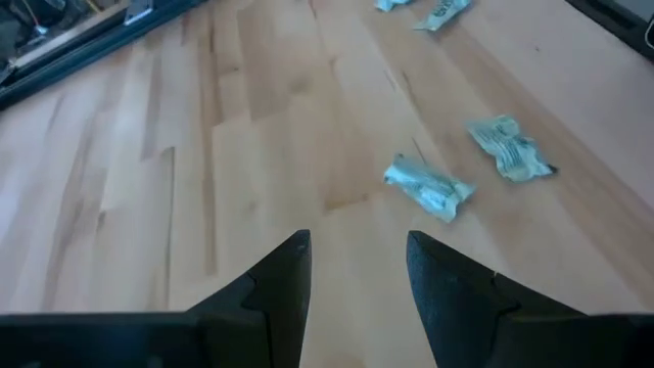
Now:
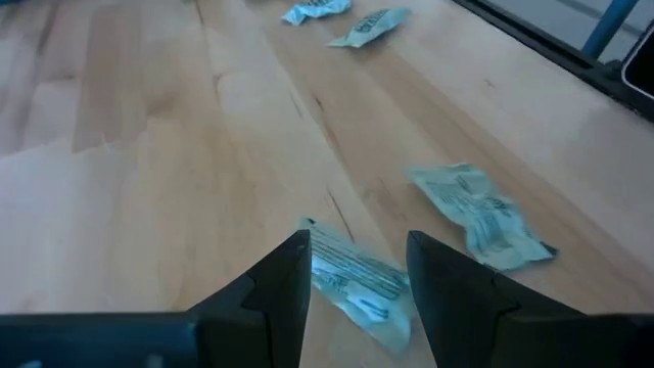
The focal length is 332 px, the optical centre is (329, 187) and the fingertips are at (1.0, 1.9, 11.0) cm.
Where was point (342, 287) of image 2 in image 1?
[419, 189]
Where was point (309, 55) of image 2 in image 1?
[397, 38]
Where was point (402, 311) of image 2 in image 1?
[452, 202]
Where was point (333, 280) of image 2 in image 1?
[414, 185]
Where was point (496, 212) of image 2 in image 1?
[518, 146]
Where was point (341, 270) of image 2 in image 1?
[419, 180]
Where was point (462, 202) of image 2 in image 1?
[496, 141]
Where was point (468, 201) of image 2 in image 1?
[500, 141]
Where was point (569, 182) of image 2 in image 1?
[580, 124]
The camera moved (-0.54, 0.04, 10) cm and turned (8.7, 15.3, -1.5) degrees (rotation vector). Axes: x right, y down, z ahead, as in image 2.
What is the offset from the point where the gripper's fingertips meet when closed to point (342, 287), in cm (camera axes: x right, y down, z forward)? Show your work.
Same point in image 1: (419, 189)
Lens distortion: small
Without the rotation = (419, 189) rotated by (-8.7, -15.3, 1.5) degrees = (328, 240)
Shift in y = 240 - 287 = -47 px
Pixels from centre = 240 - 187 = 53 px
Depth = (focal length * move down - pixels from centre * move ahead) / shift = (332 * 0.04 - 53 * 10) / (-47) = (13.28 - 530) / (-47) = -516.72 / (-47) = 11.0 cm
Right of the camera = (x - centre x) * depth / focal length = (342 - 329) * 11.0 / 332 = 0.4 cm
Down from the camera = (y - centre y) * depth / focal length = (287 - 187) * 11.0 / 332 = 3.3 cm
Offset = (right, down, depth) - fingertips = (0.4, 3.3, 11.0) - (1.0, 1.9, 11.0) = (-0.6, 1.4, 0.0) cm
Would closing now pinch that exact spot? maybe
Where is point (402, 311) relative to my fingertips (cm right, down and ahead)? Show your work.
Same point in image 1: (452, 202)
Lens distortion: small
Without the rotation = (452, 202) rotated by (-8.7, -15.3, 1.5) degrees = (358, 253)
Shift in y = 253 - 311 = -58 px
Pixels from centre = 253 - 187 = 66 px
Depth = (focal length * move down - pixels from centre * move ahead) / shift = (332 * 0.04 - 66 * 10) / (-58) = (13.28 - 660) / (-58) = -646.72 / (-58) = 11.2 cm
Right of the camera = (x - centre x) * depth / focal length = (402 - 329) * 11.2 / 332 = 2.5 cm
Down from the camera = (y - centre y) * depth / focal length = (311 - 187) * 11.2 / 332 = 4.2 cm
Offset = (right, down, depth) - fingertips = (2.5, 4.2, 11.2) - (1.0, 1.9, 11.0) = (1.5, 2.3, 0.2) cm
Would closing now pinch that exact spot? no
